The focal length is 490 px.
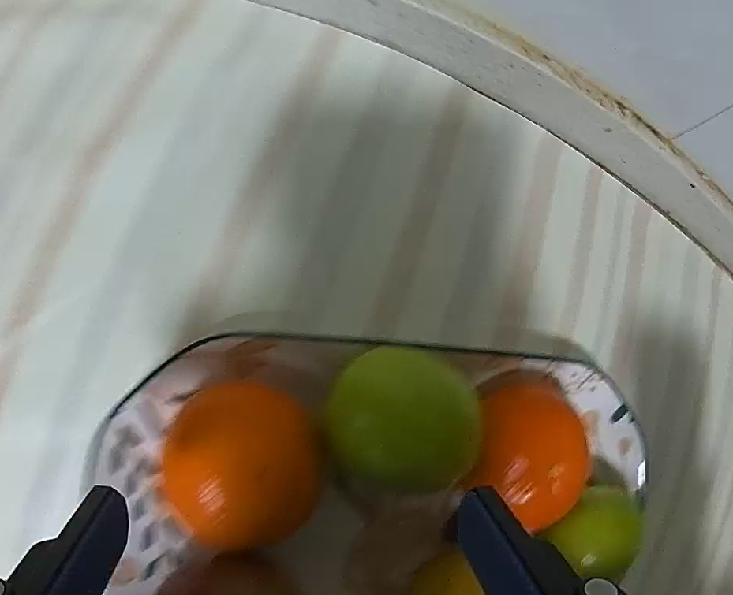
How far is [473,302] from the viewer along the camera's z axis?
0.240 meters

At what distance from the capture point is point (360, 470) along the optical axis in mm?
158

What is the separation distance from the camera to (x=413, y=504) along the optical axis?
8.18 inches

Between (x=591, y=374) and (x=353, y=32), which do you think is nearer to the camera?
(x=591, y=374)

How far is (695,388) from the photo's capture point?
28.0 centimetres

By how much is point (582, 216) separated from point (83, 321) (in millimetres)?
276

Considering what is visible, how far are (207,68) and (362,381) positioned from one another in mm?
182

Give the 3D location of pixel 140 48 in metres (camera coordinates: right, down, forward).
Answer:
(-0.116, -0.142, 0.220)

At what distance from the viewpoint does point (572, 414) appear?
18.6cm

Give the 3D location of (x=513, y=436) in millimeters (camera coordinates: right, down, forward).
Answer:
(58, 52, 177)

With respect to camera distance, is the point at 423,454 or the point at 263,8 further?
the point at 263,8

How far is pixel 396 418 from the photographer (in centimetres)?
15.5

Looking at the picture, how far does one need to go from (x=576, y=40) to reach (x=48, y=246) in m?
0.284

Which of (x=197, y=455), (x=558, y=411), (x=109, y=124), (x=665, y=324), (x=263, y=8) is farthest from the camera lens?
(x=665, y=324)

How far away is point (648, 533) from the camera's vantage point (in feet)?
0.826

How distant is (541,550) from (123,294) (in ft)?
0.629

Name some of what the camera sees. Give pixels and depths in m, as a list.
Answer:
- white ledge [525,59]: 0.230 m
- patterned oval plate [130,445]: 0.169 m

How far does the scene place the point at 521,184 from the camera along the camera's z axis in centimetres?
26.2
